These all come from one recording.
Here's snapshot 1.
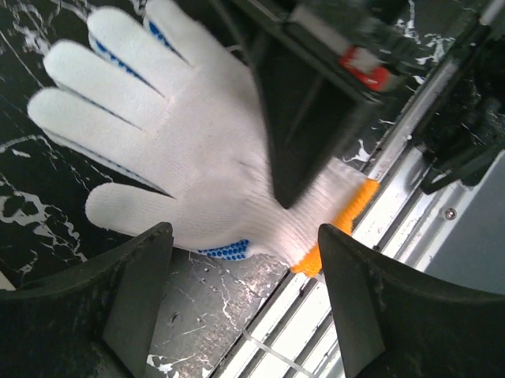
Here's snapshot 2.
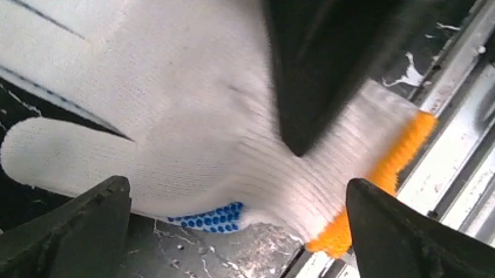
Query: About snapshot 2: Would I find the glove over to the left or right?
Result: left
